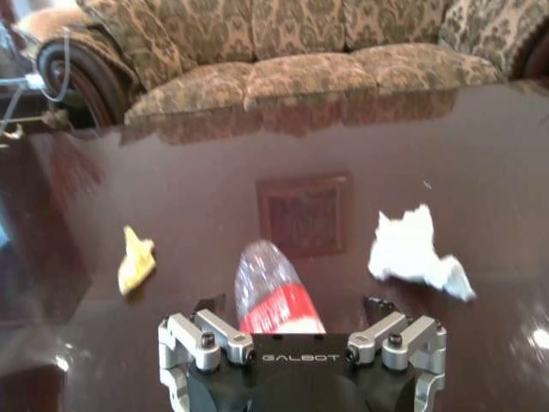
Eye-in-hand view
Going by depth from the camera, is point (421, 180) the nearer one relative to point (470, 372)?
No

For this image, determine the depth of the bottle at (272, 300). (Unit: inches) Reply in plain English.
The camera sees the bottle at (272, 300) at a depth of 10.0 inches.

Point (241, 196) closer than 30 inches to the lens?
Yes

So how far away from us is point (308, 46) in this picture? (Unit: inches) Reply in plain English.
The distance between the lens and point (308, 46) is 64.6 inches.

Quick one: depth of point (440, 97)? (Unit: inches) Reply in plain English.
The scene depth at point (440, 97) is 30.5 inches.

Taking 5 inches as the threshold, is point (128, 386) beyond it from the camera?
Yes

